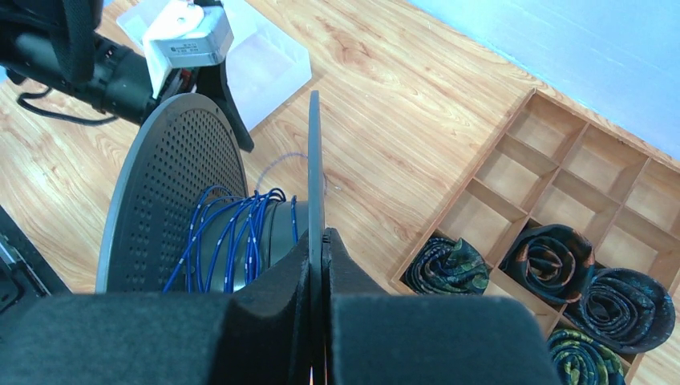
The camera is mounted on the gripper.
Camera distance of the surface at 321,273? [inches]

The camera is 4.0 inches from the surface at 321,273.

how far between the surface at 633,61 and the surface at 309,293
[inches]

22.0 inches

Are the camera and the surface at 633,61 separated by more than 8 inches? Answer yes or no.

Yes.

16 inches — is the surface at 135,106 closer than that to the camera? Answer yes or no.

Yes.

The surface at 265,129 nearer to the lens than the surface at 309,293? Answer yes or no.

No.

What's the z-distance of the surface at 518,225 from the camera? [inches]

17.3 inches.

